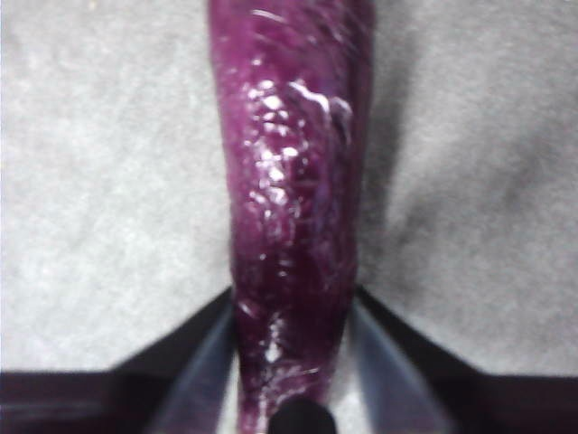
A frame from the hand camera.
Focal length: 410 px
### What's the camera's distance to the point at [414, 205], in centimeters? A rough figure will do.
~13 centimeters

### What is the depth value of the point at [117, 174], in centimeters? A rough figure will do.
~14 centimeters

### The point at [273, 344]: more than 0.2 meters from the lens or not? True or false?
False

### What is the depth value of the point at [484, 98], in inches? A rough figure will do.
~5 inches

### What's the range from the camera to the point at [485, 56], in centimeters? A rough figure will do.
~12 centimeters

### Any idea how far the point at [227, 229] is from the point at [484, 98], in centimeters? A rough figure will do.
~9 centimeters

